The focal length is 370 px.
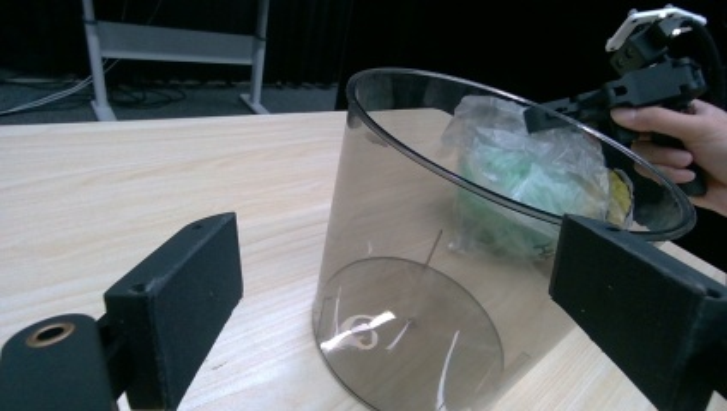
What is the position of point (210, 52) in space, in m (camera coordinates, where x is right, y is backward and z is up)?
(-0.775, -1.867, 0.776)

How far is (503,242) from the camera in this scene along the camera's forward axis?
4.95 inches

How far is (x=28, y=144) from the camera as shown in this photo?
0.331 metres

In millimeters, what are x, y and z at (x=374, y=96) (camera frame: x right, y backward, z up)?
(6, -207, 61)

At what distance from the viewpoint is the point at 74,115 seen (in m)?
1.626

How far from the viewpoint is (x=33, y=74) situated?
177.1 centimetres

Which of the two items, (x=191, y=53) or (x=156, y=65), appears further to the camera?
(x=156, y=65)

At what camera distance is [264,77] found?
2476 millimetres

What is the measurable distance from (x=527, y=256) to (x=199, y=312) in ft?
0.338

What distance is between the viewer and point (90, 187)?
1.003 ft

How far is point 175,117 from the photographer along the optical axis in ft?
6.061

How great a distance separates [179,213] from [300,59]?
247.4 cm

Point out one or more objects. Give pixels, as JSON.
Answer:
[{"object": "plastic bag", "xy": [523, 172]}, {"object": "clear plastic bucket", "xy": [410, 283]}]

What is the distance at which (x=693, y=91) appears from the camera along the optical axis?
0.296 meters

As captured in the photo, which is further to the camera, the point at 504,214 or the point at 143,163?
the point at 143,163

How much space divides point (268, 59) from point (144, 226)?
2.379 m

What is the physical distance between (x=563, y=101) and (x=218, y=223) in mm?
344

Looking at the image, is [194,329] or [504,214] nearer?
[194,329]
